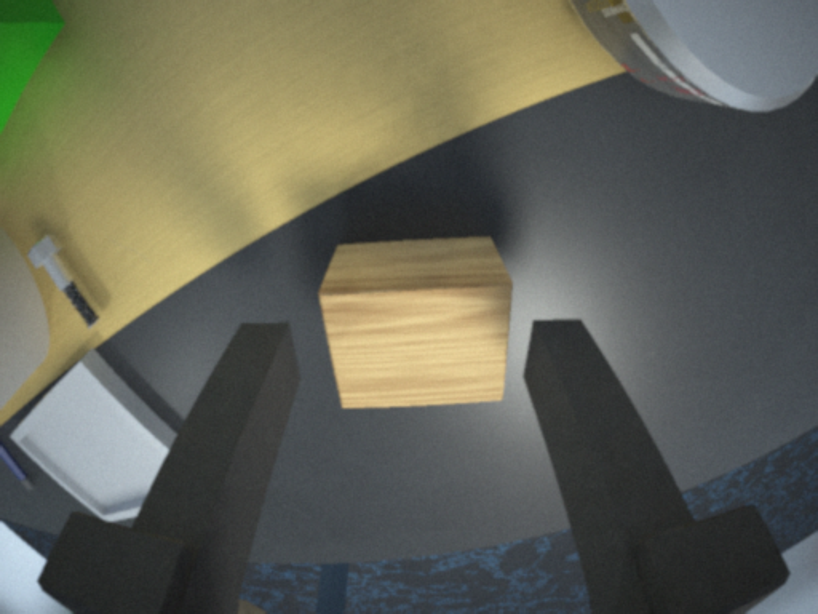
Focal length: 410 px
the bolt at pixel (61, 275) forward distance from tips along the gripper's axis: 2 cm
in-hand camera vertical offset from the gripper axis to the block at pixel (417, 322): up 1 cm
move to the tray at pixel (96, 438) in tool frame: left 18 cm, down 9 cm, forward 3 cm
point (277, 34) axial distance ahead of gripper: 3 cm
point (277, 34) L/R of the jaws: left
